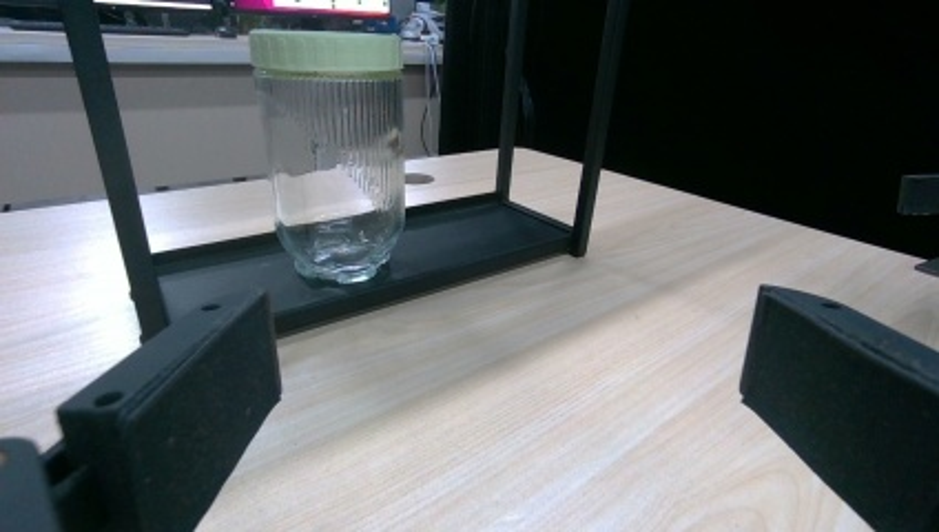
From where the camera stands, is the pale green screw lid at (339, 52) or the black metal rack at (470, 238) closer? pale green screw lid
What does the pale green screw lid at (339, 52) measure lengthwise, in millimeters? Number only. 72
